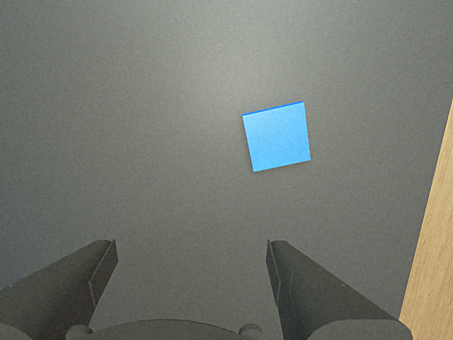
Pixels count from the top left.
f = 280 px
gripper to point (393,20): go left or go right? Use a full sentence.
Answer: Relative to the end effector, point (393,20) falls on the right.
How far must the end effector move forward until its tips are level with the tile? Use a full sentence.
Answer: Along the gripper's pointing direction, the tile lies ahead of the fingertips by 6.9 inches.
How much should the claw move across and up or down to aim at point (329,102)? Use a full sentence.
Answer: For the TCP to aim directly at point (329,102), the required in-plane correction is 4.7 inches to the right and 1.2 inches up.
how about point (393,20), up or down from the gripper axis in the gripper cam? Use a full sentence.
Answer: To aim directly at point (393,20), the end effector must shift, in its own camera frame, up.
how much to nudge the hand left or right for the tile
Use a full sentence.
Answer: Laterally, the tile lies away from the gripper tips by 2.7 inches to the right.
